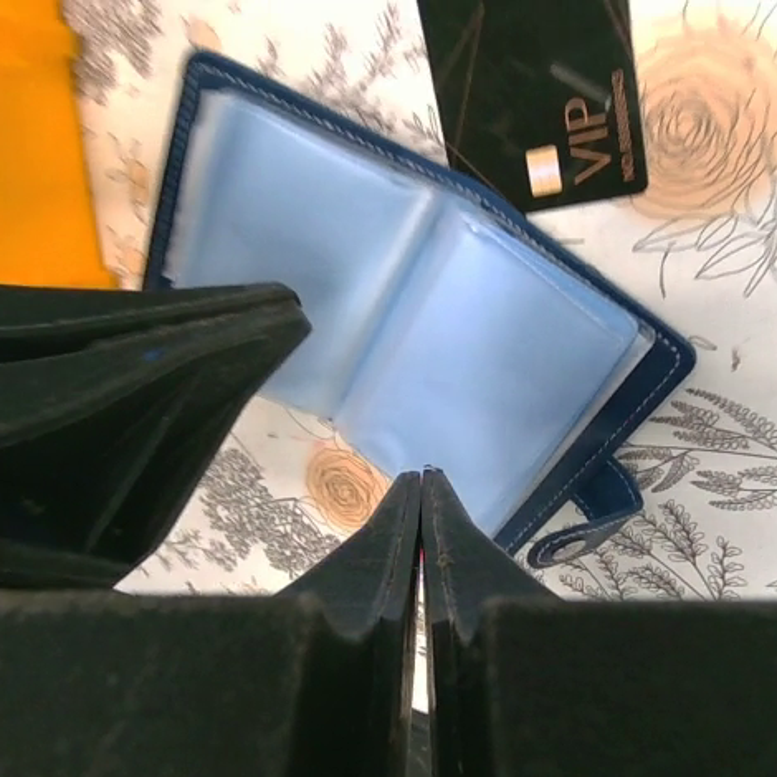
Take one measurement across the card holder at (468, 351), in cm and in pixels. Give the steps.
Physical size ≈ 15.0 cm
Edges: (169, 158), (614, 447)
Size in the image = √((614 − 169)² + (447 − 158)²) = 531 px
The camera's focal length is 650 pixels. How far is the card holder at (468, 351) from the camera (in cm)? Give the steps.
Depth = focal length × physical size / size in the image = 650 × 15.0 / 531 = 18.4 cm
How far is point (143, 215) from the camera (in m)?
0.251
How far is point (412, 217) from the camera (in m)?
0.182
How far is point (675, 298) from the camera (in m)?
0.169
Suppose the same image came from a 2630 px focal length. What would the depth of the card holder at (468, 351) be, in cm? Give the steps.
Depth = focal length × physical size / size in the image = 2630 × 15.0 / 531 = 74.3 cm
